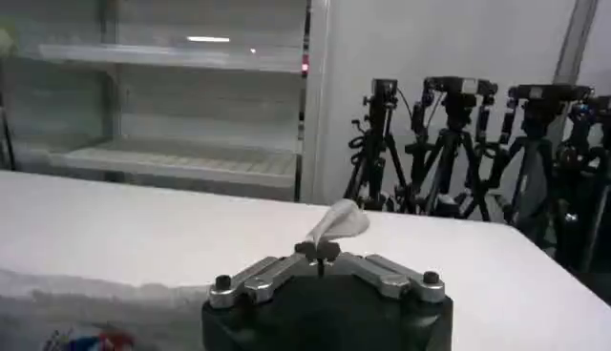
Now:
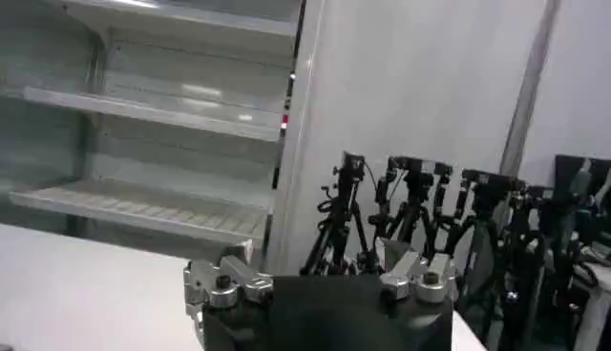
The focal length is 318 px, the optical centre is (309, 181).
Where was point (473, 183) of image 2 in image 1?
[522, 100]
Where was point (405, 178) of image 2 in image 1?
[443, 102]
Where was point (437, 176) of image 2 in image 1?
[480, 97]
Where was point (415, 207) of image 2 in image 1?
[456, 133]
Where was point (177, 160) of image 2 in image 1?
[200, 111]
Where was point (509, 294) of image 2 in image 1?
[567, 216]
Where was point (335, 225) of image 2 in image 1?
[369, 159]
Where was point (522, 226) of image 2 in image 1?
[582, 143]
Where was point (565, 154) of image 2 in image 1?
out of view
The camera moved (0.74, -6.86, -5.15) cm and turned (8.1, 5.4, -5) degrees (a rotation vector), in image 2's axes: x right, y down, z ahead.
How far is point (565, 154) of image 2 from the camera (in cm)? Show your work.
Same point in image 1: out of view, so can't triangulate
Depth by eye ≈ 156.3 cm
